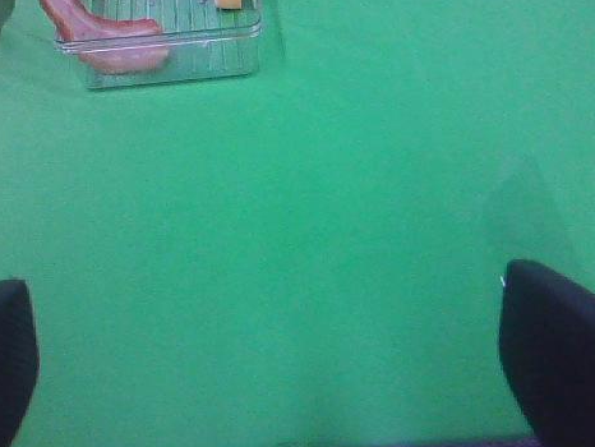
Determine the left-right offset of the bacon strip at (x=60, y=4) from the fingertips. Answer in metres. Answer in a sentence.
The left/right displacement of the bacon strip at (x=60, y=4) relative to the tool tip is 0.119m to the left.
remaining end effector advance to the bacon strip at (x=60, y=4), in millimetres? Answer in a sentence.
Only counting the approach direction, the bacon strip at (x=60, y=4) is forward of the fingertip plane by 314mm.
